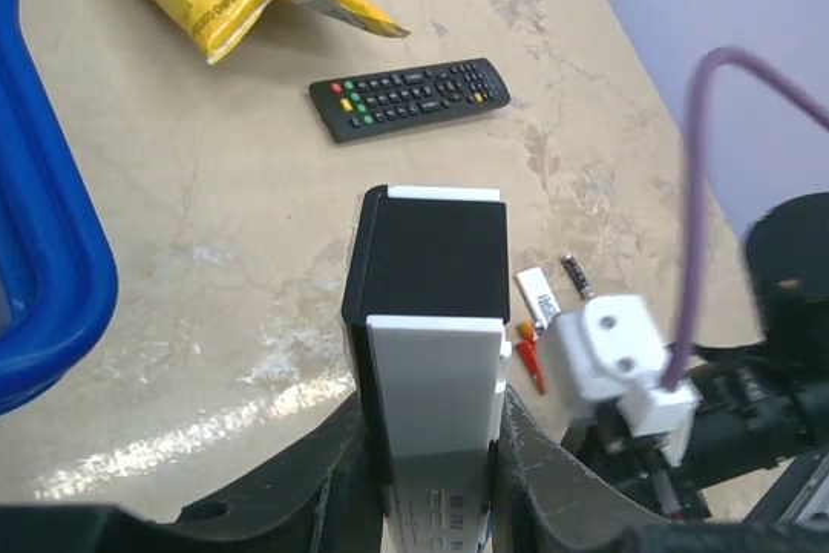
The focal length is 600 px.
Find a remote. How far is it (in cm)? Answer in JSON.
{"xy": [359, 107], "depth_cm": 43.1}
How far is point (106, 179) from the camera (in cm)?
32.6
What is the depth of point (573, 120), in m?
0.625
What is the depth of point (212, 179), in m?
0.363
